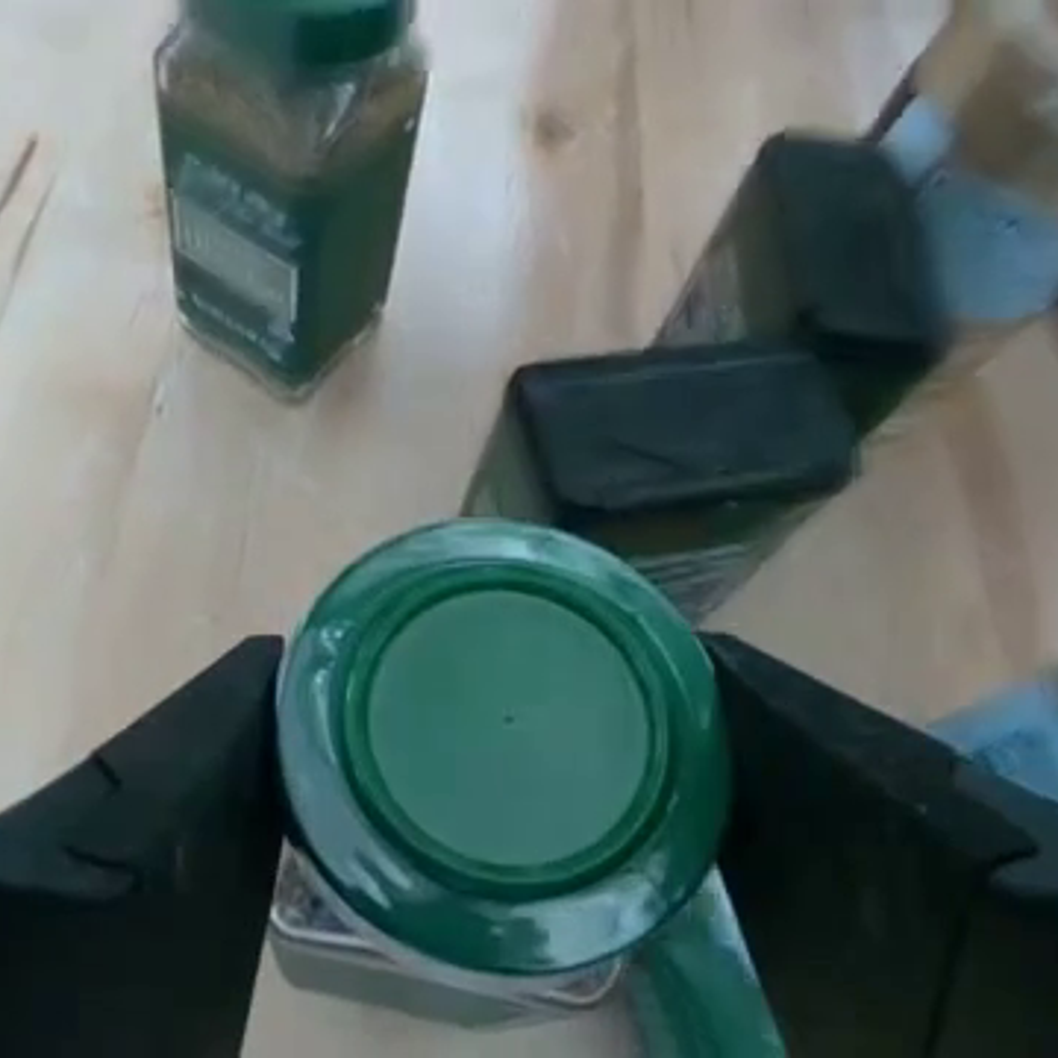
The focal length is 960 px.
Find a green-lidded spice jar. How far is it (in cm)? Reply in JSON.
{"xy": [501, 733], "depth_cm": 8.7}
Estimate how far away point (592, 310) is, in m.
0.28
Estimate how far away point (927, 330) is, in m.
0.17
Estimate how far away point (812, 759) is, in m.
0.08
